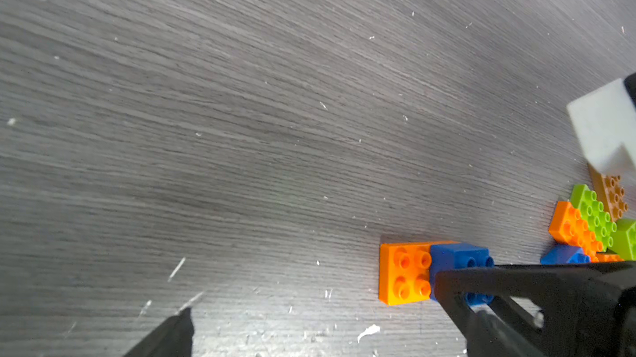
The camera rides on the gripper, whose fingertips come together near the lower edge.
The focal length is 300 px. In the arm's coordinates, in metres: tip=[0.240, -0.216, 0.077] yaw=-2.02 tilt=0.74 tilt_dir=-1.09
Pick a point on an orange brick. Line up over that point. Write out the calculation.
Orange brick: at (403, 273)
Where the gripper would land: (261, 285)
Gap right in the image ≈ 0.084 m
Gap up in the image ≈ -0.001 m
Image right, in the arm's axes = (cos(yaw), sin(yaw)) = (cos(-2.02), sin(-2.02)) = (-0.434, -0.901)
Image up, in the arm's axes = (-sin(yaw), cos(yaw)) = (0.901, -0.434)
Move = gap right · image right + gap up · image up = 0.084 · (-0.434, -0.901) + (-0.001) · (0.901, -0.434) = (-0.037, -0.075) m
New position = tip + move = (0.240, -0.216) + (-0.037, -0.075) = (0.203, -0.291) m
Length of the move = √((-0.037)² + (-0.075)²) = 0.084 m
Lined up to begin with (within 0.02 m)? 0.084 ≥ 0.02, so no
